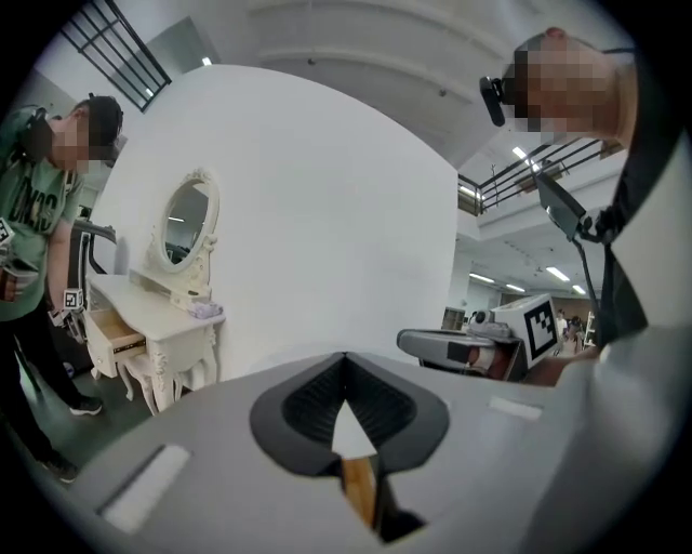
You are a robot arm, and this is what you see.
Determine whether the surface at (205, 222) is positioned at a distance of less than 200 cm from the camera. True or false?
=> true
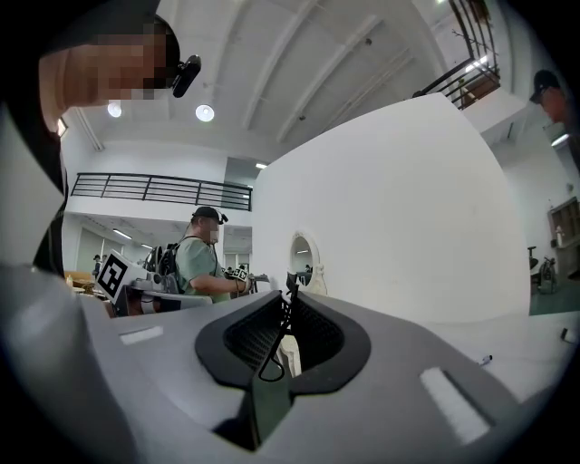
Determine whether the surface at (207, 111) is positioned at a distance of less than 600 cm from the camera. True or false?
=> true
